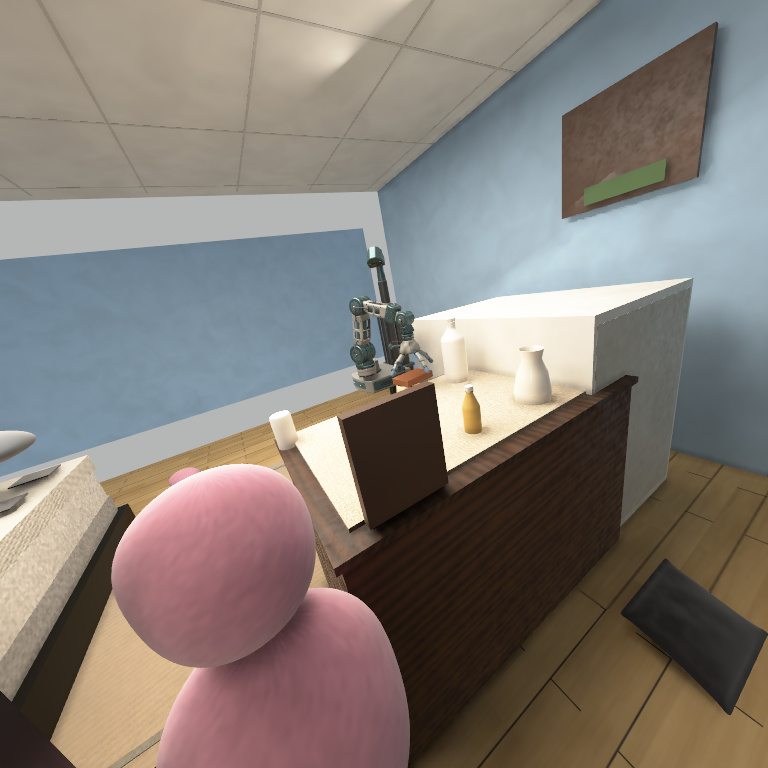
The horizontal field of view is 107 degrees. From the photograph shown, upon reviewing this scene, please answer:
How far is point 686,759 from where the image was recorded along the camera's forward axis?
80.5cm

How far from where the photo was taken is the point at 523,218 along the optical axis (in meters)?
2.34

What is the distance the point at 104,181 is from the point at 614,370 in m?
3.85

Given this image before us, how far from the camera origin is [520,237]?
2.41 meters

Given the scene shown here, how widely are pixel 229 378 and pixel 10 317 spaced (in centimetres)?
265.7

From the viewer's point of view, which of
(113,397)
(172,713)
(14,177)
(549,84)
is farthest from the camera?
(113,397)

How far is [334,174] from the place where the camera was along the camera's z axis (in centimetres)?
310.7

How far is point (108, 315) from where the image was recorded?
13.774ft

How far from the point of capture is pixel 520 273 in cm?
250.6

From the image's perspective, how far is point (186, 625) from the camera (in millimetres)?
301

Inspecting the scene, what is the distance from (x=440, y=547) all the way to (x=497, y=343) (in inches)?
39.09

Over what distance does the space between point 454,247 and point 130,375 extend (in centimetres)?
510.0

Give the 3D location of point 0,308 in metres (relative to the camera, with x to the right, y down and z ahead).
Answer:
(-4.976, -0.980, 3.686)

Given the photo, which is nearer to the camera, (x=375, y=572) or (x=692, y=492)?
(x=375, y=572)

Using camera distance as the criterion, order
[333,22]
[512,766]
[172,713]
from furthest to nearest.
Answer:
[333,22]
[512,766]
[172,713]

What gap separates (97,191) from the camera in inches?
98.52

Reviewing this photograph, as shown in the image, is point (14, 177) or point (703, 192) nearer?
point (703, 192)

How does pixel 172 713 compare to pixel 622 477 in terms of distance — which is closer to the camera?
pixel 172 713

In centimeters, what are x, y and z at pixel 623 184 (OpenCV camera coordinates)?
(141.8, -118.1, 168.3)

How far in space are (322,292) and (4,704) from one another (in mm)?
5877

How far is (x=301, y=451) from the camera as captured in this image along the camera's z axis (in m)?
1.09

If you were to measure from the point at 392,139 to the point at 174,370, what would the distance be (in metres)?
4.59

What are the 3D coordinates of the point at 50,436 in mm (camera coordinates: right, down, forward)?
(-4843, 762, 4126)
